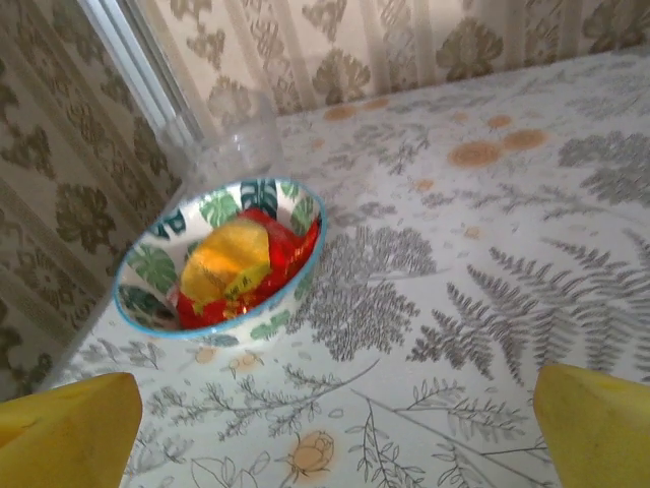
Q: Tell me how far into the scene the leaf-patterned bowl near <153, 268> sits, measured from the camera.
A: Its depth is about 24.0 cm.
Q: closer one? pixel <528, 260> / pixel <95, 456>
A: I'd say pixel <95, 456>.
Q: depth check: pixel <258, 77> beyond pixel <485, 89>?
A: Yes
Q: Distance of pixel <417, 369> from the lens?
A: That's 19.4 cm.
